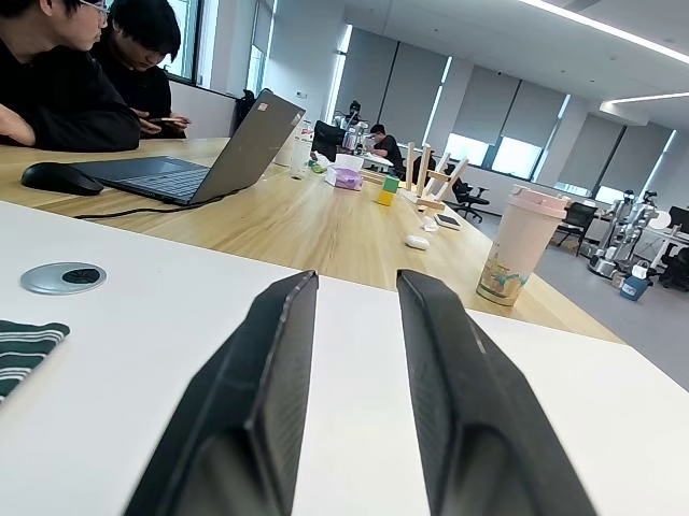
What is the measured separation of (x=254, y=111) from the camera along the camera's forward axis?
1.898 feet

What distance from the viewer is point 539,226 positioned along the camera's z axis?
1.487 ft

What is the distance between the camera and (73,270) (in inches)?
12.36

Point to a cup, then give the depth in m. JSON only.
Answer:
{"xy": [521, 243], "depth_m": 0.473}

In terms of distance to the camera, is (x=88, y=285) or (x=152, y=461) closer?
(x=152, y=461)

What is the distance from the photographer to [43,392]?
189mm

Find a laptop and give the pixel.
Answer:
(239, 153)

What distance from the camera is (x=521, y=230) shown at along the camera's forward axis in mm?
467

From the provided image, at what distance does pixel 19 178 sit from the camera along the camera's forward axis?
50.5cm

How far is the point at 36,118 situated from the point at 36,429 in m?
0.838

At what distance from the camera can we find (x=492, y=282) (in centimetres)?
51.5

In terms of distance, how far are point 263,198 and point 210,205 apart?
0.643 feet

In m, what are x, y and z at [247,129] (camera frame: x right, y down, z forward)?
(-0.186, -0.259, 0.595)

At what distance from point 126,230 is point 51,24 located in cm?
70.6

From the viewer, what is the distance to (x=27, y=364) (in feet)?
0.652

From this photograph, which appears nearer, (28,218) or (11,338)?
(11,338)

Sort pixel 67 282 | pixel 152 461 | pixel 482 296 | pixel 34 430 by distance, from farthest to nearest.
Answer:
pixel 482 296 → pixel 67 282 → pixel 34 430 → pixel 152 461

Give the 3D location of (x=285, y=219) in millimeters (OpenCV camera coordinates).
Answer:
(-131, -108, 675)

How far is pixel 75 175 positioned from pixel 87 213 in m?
0.096
